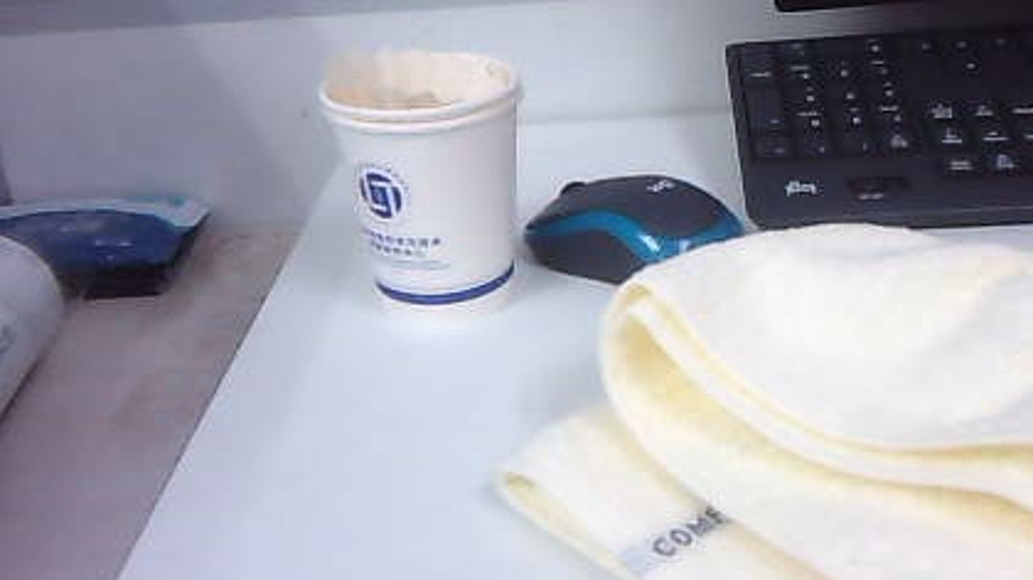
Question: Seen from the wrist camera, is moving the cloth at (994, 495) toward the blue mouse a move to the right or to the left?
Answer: left

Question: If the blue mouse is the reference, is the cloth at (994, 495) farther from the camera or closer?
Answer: closer

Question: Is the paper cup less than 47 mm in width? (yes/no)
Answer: no

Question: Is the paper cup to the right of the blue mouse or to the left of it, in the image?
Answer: left

